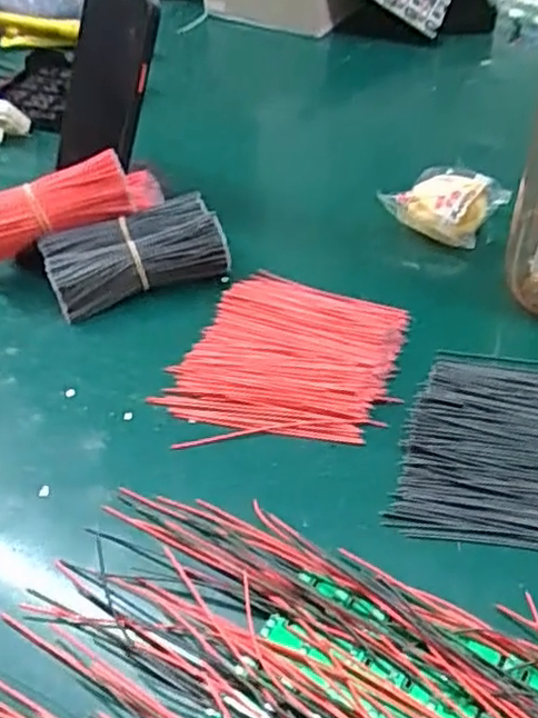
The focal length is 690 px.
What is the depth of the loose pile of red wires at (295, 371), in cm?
43.5
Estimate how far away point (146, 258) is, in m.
0.47
